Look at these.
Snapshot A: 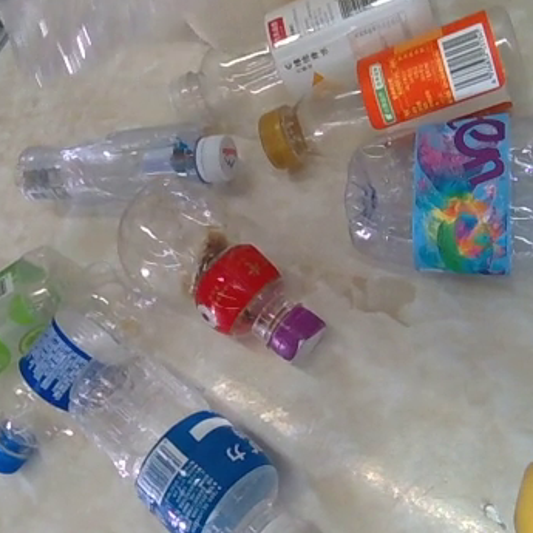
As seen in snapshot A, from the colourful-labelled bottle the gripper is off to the right.
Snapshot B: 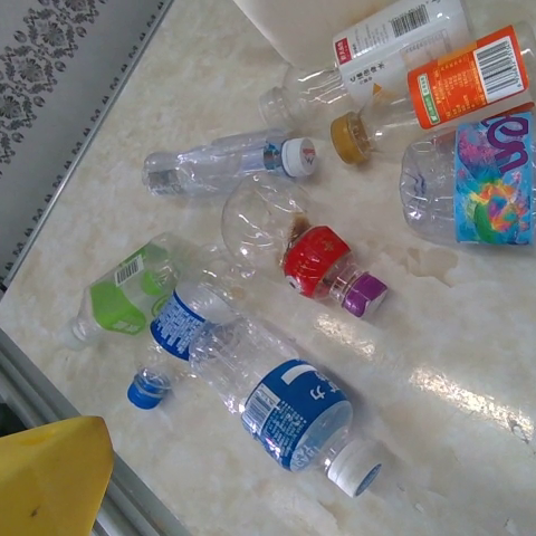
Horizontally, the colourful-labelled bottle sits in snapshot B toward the right.
